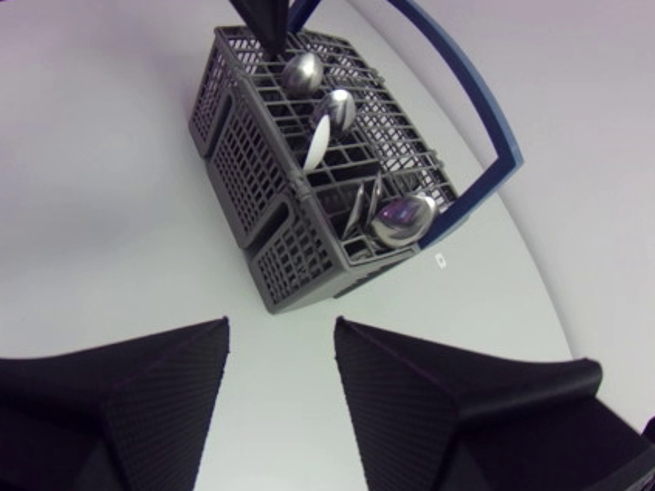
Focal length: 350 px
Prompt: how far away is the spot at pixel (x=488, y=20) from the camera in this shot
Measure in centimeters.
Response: 49.7

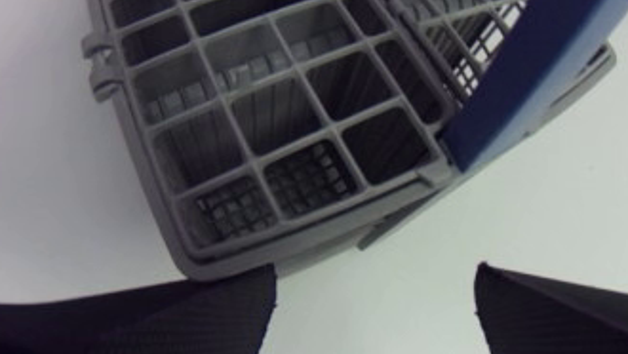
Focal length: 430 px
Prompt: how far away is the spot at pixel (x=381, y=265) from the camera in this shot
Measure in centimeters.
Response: 20.8

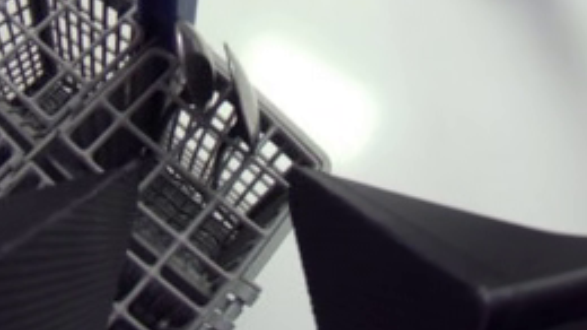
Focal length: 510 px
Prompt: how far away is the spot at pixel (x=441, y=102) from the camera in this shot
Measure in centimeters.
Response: 34.7

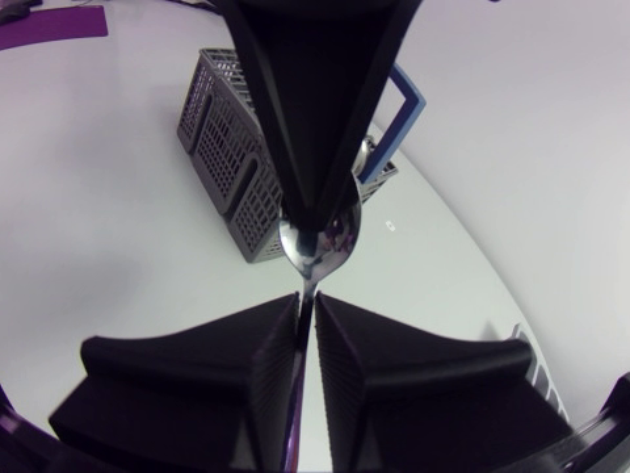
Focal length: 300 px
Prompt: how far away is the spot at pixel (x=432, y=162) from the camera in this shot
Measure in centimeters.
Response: 65.3

